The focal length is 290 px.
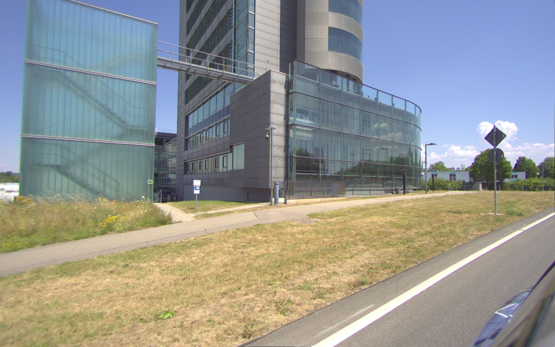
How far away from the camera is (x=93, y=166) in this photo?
48.9ft

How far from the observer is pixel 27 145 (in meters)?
13.6

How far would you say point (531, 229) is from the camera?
772 cm

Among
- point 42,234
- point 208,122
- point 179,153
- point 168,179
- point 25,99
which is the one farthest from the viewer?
point 168,179

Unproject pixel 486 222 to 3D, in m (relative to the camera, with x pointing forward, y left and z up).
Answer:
(8.70, -6.45, -1.53)

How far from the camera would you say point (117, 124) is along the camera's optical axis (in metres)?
15.5

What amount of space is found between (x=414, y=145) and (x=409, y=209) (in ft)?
67.0

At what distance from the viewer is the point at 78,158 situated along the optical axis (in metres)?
14.6

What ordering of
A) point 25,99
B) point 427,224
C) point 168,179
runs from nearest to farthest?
point 427,224
point 25,99
point 168,179

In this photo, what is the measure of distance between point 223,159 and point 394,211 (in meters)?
21.5

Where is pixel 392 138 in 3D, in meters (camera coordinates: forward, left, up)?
(27.68, -11.45, 2.98)

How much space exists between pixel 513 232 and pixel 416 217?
3415mm

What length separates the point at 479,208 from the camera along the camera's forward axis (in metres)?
12.7

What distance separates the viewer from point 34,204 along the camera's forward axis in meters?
13.2

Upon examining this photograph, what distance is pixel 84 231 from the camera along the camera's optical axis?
10411 mm

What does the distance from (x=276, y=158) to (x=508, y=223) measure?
13.0 meters

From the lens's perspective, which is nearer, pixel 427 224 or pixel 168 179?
pixel 427 224

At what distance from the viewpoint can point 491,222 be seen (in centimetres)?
869

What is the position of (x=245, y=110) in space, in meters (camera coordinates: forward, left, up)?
(22.65, 2.24, 4.50)

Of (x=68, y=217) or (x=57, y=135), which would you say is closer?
(x=68, y=217)

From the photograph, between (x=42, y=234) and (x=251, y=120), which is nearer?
(x=42, y=234)

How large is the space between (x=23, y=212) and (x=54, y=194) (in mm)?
1590

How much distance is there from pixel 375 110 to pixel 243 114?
474 inches
